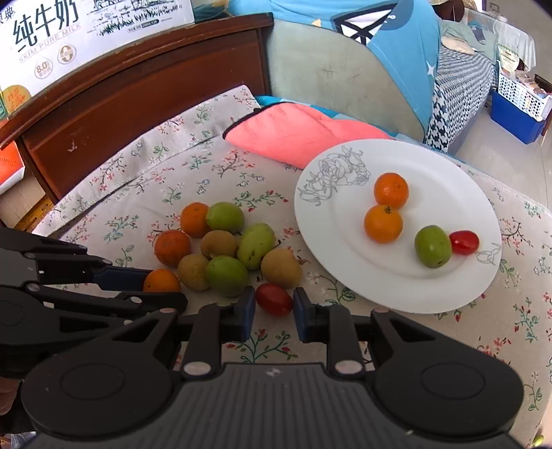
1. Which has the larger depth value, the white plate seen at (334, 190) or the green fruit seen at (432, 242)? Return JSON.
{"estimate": "white plate"}
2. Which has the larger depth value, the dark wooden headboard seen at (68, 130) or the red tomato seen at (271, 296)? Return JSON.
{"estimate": "dark wooden headboard"}
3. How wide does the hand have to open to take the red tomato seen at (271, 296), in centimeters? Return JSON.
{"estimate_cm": 2.6}
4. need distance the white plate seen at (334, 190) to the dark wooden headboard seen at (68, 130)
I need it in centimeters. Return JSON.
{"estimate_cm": 35.8}
